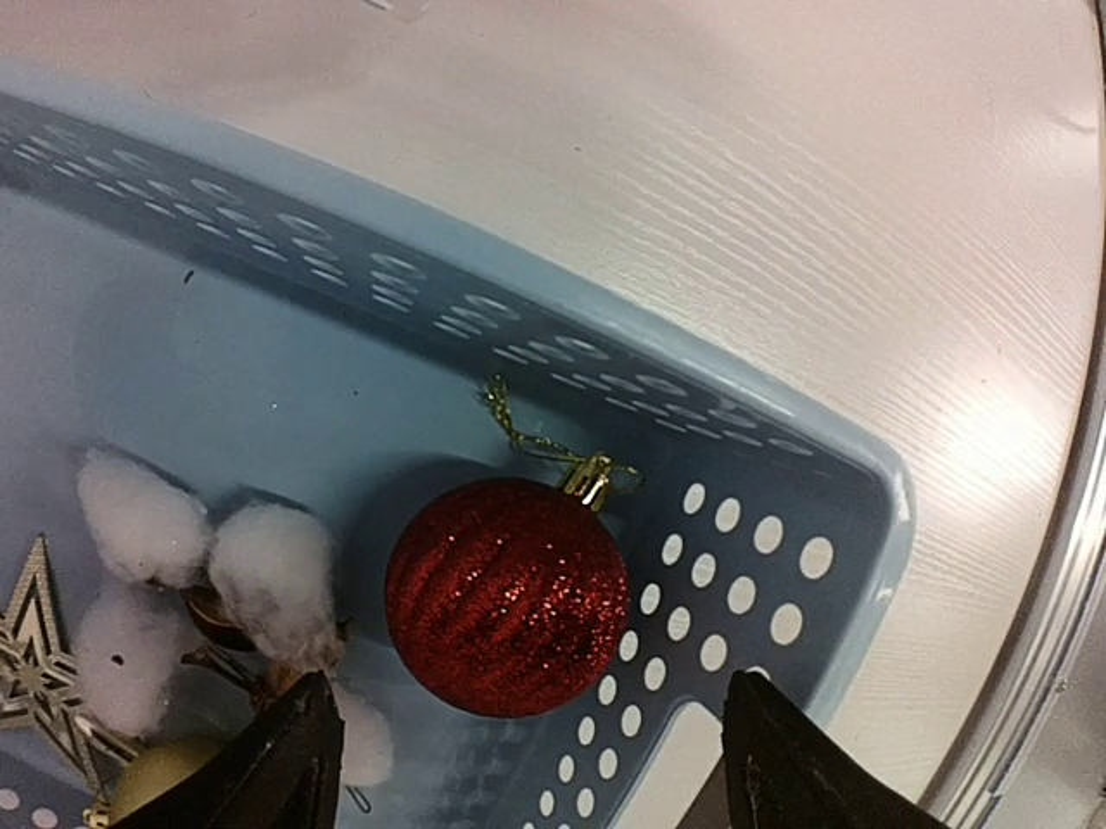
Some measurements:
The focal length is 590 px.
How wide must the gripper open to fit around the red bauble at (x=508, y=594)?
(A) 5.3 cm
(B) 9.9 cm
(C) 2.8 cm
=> A
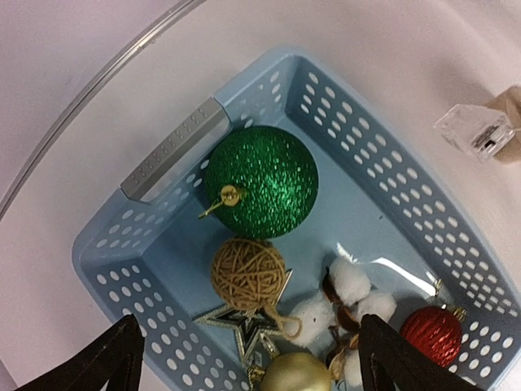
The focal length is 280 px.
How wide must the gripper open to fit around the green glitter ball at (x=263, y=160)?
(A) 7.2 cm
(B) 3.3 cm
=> A
